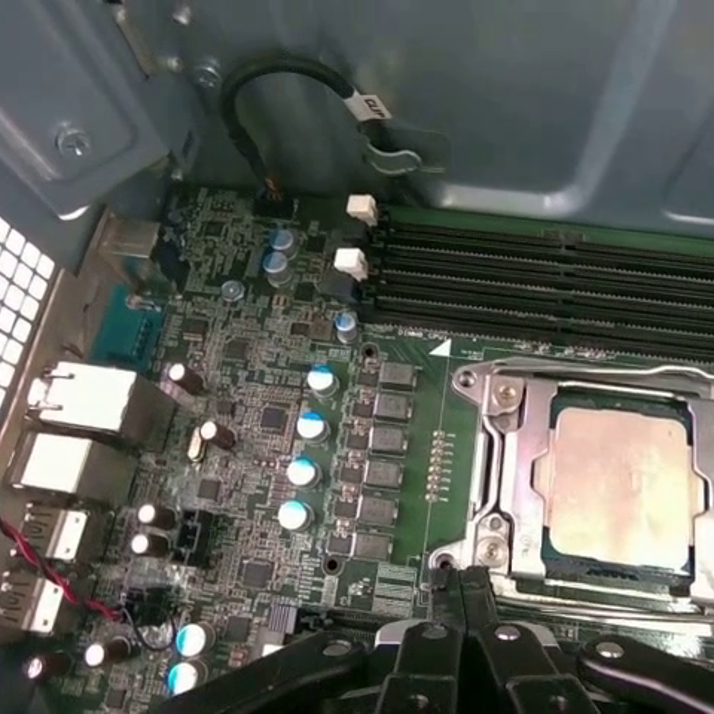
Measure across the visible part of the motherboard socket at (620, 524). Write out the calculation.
Physical size ≈ 7.4 cm
Edge pixels: (609, 619), (640, 368)
Apparent size = √((640 − 609)² + (619 − 368)²) = 253 px
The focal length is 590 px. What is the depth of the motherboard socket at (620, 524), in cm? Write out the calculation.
Distance = focal length × physical size ÷ apparent size = 590 × 7.4 ÷ 253 = 17.3 cm
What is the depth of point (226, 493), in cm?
17.6
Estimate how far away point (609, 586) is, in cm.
16.3
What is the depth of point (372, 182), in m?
0.203
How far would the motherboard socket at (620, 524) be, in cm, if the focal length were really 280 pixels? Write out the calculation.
Distance = focal length × physical size ÷ apparent size = 280 × 7.4 ÷ 253 = 8.2 cm
